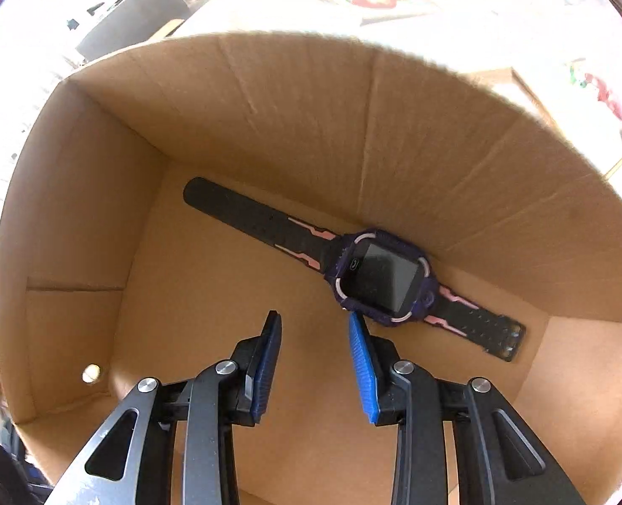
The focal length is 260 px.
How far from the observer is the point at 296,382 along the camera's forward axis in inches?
5.12

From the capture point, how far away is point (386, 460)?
0.383 ft

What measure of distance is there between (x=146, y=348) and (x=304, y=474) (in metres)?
0.135

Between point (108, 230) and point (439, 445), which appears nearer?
point (439, 445)

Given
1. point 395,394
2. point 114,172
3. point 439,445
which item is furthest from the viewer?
point 114,172

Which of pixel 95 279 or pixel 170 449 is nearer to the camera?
pixel 170 449

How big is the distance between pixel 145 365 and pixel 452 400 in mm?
182

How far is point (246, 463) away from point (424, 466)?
0.145 m

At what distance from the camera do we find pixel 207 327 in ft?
0.457

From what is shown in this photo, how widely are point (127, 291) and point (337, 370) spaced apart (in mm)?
150

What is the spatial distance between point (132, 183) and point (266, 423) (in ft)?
0.554

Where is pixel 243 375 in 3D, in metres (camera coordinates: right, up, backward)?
(-0.022, -0.039, -0.074)

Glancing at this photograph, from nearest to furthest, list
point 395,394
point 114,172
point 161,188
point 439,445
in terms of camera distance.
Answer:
point 439,445 < point 395,394 < point 114,172 < point 161,188

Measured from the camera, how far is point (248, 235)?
0.465 ft

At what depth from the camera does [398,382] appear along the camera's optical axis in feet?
0.230

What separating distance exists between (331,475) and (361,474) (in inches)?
0.77

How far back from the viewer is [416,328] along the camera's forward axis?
0.128 m

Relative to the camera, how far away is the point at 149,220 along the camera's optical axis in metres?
0.154

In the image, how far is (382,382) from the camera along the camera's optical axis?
7.2 cm

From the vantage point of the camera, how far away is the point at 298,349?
13.2 cm

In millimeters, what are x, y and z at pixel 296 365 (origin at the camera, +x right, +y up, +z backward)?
(-8, -61, -131)

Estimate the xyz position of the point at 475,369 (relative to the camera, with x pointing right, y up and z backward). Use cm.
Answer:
(9.7, -6.9, -11.9)

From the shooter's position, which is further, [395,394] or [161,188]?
[161,188]
